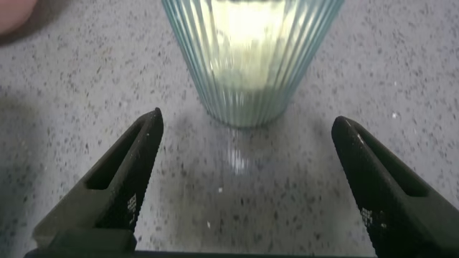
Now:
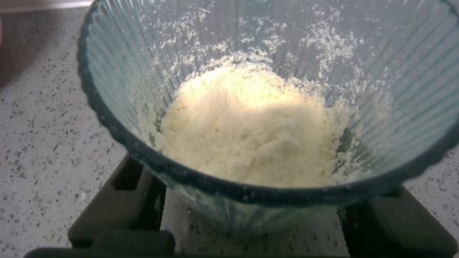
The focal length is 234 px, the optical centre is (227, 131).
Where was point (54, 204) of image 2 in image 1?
[103, 110]
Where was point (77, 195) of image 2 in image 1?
[120, 104]
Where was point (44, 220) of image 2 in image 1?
[97, 120]
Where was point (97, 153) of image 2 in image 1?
[132, 74]
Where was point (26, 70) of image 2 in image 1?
[63, 11]
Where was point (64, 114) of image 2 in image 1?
[102, 45]
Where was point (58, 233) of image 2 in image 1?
[109, 128]
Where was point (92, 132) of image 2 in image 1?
[126, 59]
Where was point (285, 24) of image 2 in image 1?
out of view
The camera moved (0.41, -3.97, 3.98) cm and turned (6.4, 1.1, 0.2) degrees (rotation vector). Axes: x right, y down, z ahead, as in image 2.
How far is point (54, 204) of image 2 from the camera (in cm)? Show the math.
In image 1: (103, 110)
Lens distortion: small
Without the rotation = (103, 110) rotated by (-6.4, -1.1, -0.2) degrees = (98, 137)
Shift in y = 137 - 204 = -67 px
Pixels from centre = 137 - 131 = 6 px
Depth = (focal length × move down - pixels from centre × move ahead) / shift = (234 × (-3.97) - 6 × 3.98) / (-67) = (-928.98 - 23.88) / (-67) = -952.86 / (-67) = 14.2 cm
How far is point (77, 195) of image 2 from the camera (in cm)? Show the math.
In image 1: (120, 104)
Lens distortion: small
Without the rotation = (120, 104) rotated by (-6.4, -1.1, -0.2) degrees = (115, 131)
Shift in y = 131 - 195 = -64 px
Pixels from centre = 131 - 131 = 0 px
Depth = (focal length × move down - pixels from centre × move ahead) / shift = (234 × (-3.97) - 0 × 3.98) / (-64) = (-928.98 - 0) / (-64) = -928.98 / (-64) = 14.5 cm
